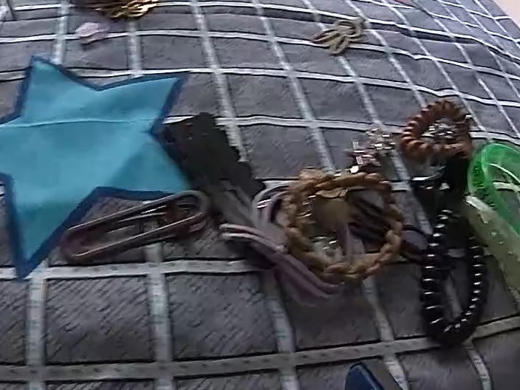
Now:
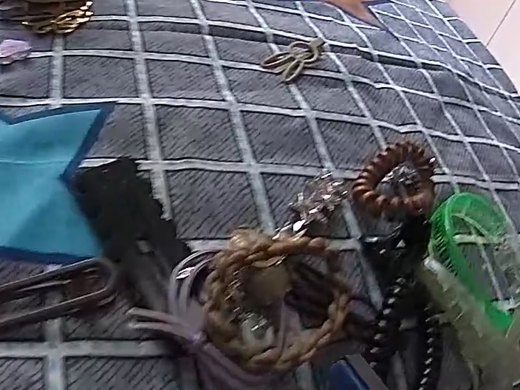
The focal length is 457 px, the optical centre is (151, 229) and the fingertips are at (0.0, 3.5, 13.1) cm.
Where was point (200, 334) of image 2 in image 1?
[282, 246]
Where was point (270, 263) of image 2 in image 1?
[335, 194]
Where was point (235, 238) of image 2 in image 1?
[303, 175]
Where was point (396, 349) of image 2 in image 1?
[448, 271]
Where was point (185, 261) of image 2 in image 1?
[262, 194]
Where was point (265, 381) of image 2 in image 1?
[339, 290]
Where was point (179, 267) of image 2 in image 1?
[258, 199]
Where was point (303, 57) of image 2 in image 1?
[348, 33]
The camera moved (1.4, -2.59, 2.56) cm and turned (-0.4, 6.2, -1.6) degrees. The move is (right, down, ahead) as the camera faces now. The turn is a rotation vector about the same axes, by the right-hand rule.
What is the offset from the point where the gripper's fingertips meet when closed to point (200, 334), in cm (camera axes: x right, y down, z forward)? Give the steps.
Match in image 1: (282, 246)
Lens distortion: small
With the camera's turn undone = (282, 246) rotated by (0.4, -6.2, 1.6) degrees = (229, 245)
Disparity in y = 245 - 334 = -89 px
Pixels from centre = 245 - 229 = 16 px
Depth = (focal length × move down - pixels from centre × move ahead) / disparity = (457 × (-2.59) - 16 × 2.56) / (-89) = (-1183.63 - 40.96) / (-89) = -1224.59 / (-89) = 13.8 cm
Right of the camera = (x - centre x) × depth / focal length = (200 - 151) × 13.8 / 457 = 1.5 cm
Down from the camera = (y - centre y) × depth / focal length = (334 - 229) × 13.8 / 457 = 3.2 cm
From the fingertips = (right, down, depth) - fingertips = (1.5, 3.2, 13.8) - (0.0, 3.5, 13.1) = (1.5, -0.3, 0.7) cm
Would closing now pinch that exact spot? maybe
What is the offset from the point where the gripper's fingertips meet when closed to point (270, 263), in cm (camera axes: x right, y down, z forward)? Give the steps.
Match in image 1: (335, 194)
Lens distortion: noticeable, but triangulation still works here
With the camera's turn undone = (335, 194) rotated by (0.4, -6.2, 1.6) degrees = (281, 196)
Disparity in y = 196 - 263 = -67 px
Pixels from centre = 196 - 229 = -33 px
Depth = (focal length × move down - pixels from centre × move ahead) / disparity = (457 × (-2.59) - (-33) × 2.56) / (-67) = (-1183.63 - (-84.48)) / (-67) = -1099.15 / (-67) = 16.4 cm
Right of the camera = (x - centre x) × depth / focal length = (270 - 151) × 16.4 / 457 = 4.3 cm
Down from the camera = (y - centre y) × depth / focal length = (263 - 229) × 16.4 / 457 = 1.2 cm
From the fingertips = (right, down, depth) - fingertips = (4.3, 1.2, 16.4) - (0.0, 3.5, 13.1) = (4.3, -2.3, 3.3) cm
Would closing now pinch that exact spot? no
